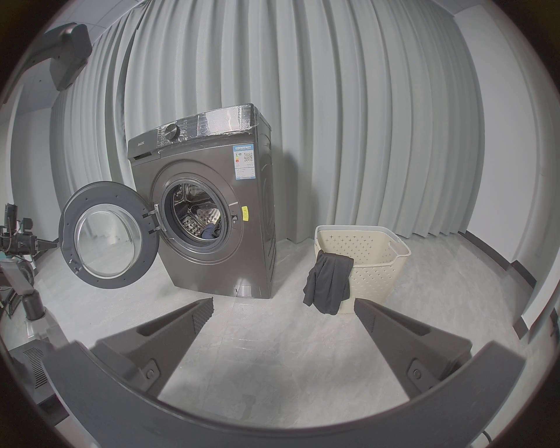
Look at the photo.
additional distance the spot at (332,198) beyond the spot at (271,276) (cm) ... 27.5
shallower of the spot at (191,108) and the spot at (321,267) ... spot at (321,267)
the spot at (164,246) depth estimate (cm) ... 64.9
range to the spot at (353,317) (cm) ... 61.5
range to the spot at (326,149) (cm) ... 94.6
